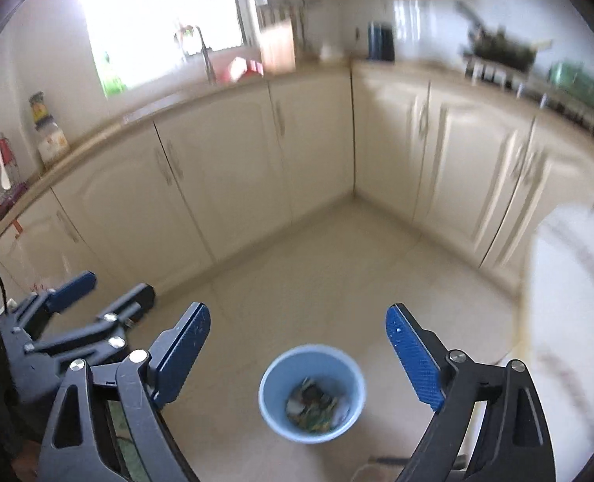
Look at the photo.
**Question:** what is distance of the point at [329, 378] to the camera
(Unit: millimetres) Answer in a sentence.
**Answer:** The point at [329, 378] sits 597 mm from the camera.

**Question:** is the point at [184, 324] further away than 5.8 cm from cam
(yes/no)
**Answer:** yes

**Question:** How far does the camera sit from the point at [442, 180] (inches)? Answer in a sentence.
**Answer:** In camera coordinates, the point at [442, 180] has a depth of 31.7 in.

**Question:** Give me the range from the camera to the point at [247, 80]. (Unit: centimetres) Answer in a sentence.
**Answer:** Measured from the camera, the point at [247, 80] is 70.2 cm away.

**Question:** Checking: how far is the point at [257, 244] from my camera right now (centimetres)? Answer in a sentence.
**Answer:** The point at [257, 244] lies at roughly 111.1 cm from the camera.

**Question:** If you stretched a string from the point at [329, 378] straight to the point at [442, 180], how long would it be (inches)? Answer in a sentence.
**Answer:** The distance from the point at [329, 378] to the point at [442, 180] is 31.9 in.

